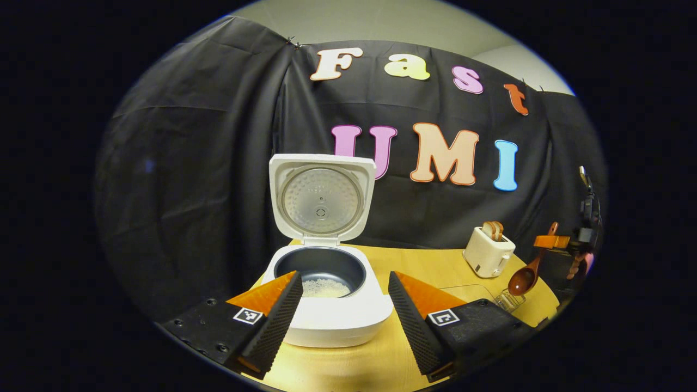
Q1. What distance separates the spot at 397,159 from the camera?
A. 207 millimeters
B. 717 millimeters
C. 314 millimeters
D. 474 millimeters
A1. B

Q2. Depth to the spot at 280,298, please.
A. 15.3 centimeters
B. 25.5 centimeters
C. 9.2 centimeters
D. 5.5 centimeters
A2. C

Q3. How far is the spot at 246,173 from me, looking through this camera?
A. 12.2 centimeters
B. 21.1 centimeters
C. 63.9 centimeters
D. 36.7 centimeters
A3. C

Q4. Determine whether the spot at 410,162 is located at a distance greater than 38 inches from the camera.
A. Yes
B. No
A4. B

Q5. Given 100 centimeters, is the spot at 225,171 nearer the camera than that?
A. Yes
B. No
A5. A

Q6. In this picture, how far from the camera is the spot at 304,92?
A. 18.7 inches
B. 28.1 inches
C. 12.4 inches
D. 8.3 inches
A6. B

